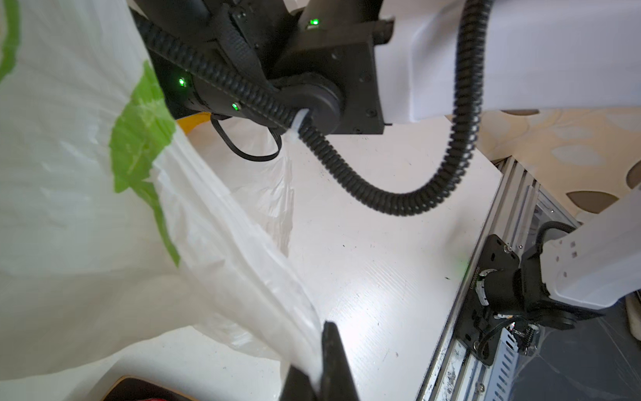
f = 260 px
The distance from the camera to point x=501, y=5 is 0.10 m.
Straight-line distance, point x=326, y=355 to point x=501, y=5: 0.14 m.
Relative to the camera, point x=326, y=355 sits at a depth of 0.08 m.
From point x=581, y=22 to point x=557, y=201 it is 0.67 m.
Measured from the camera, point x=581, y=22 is 0.09 m away.
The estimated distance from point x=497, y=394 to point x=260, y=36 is 0.52 m.
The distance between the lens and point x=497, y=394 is 0.39 m.
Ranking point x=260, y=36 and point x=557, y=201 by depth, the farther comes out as point x=557, y=201.
